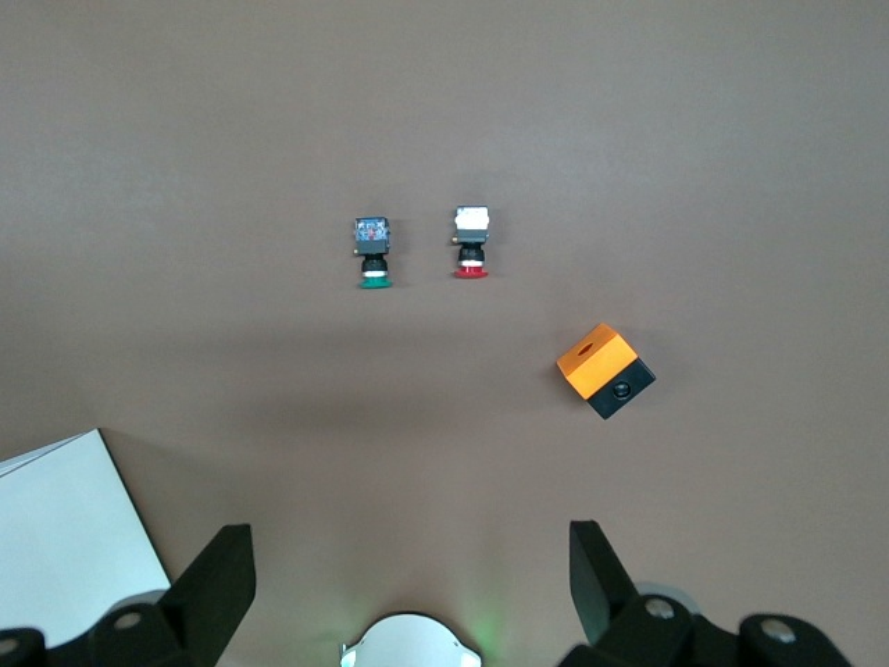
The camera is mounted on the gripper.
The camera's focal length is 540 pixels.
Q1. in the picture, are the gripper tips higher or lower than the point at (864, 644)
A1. In the picture, the gripper tips appear higher than the point at (864, 644).

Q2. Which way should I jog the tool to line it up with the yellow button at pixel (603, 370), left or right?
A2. Right, I think.

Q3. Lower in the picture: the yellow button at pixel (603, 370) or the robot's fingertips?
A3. The robot's fingertips are lower in the picture.

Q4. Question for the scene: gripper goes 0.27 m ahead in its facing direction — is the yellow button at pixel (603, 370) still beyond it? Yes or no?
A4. Yes

